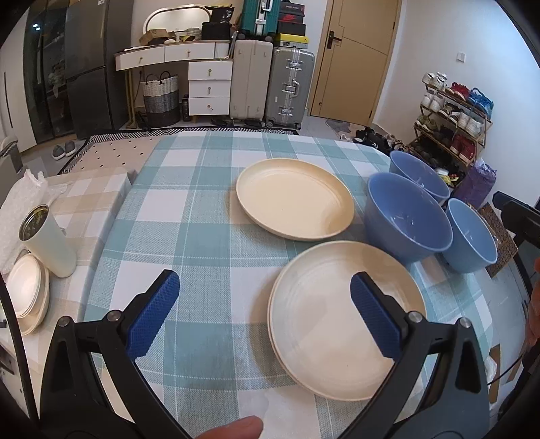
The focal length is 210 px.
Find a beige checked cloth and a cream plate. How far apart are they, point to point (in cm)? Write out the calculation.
Beige checked cloth: pixel (87, 209), depth: about 40.2 cm
Cream plate: pixel (291, 197), depth: about 38.6 cm
Gap across the image: about 52.2 cm
Depth gap = 40.2 - 38.6 = 1.6 cm
Distance = sqrt(gap across the image^2 + depth gap^2) = sqrt(52.2^2 + 1.6^2) = 52.2 cm
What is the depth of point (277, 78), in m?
1.544
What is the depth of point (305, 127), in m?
2.033
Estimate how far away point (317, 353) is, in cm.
18.8
